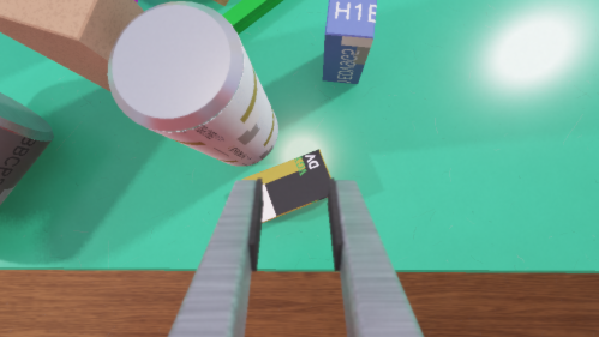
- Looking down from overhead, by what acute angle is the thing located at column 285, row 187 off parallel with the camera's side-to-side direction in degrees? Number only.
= 21
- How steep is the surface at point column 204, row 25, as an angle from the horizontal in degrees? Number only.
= 0
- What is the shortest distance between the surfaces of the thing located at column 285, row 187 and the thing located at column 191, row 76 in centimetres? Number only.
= 0.9
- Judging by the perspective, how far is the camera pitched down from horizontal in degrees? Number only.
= 84
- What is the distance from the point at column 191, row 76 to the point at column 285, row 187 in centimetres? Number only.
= 12.1
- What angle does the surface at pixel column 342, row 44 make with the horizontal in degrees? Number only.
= 90
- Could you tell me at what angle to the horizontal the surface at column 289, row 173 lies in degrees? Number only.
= 0
